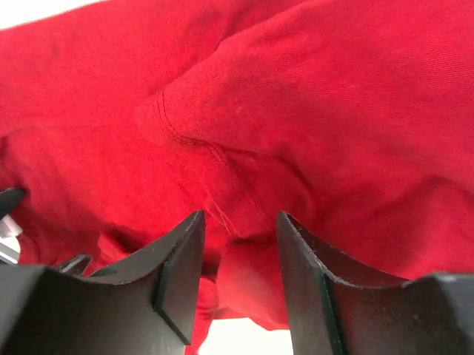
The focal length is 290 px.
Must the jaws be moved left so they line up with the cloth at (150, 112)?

Yes

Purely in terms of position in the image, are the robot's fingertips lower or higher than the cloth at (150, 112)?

Lower

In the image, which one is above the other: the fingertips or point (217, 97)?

Point (217, 97)

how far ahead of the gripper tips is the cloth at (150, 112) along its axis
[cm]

~5.7 centimeters

